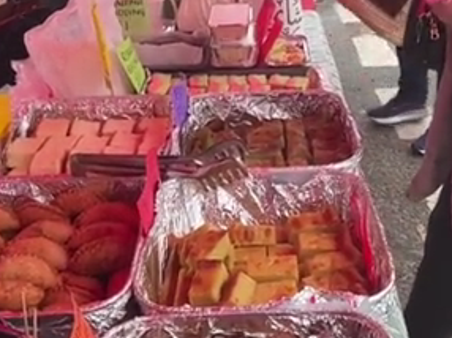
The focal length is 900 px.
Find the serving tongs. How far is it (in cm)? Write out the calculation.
Pixel: (171, 166)
Edges: (70, 166), (245, 166)
Apparent size = 245 - 70 = 175 px
Actual size ≈ 22.0 cm
Depth = focal length * actual size / apparent size = 900 * 22.0 / 175 = 113.1 cm
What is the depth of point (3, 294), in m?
0.874
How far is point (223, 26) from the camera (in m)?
1.649
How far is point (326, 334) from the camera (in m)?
0.854
